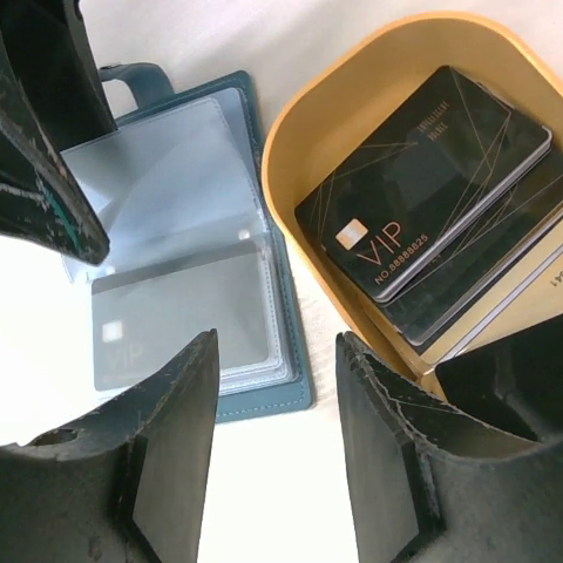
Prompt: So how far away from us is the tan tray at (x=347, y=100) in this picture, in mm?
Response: Around 199 millimetres.

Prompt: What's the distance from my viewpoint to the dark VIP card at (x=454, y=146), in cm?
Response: It's roughly 19 centimetres from the lens.

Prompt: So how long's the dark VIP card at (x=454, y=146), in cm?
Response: Maybe 9 centimetres.

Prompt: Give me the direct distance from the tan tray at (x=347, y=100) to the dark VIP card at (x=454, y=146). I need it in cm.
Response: The distance is about 4 centimetres.

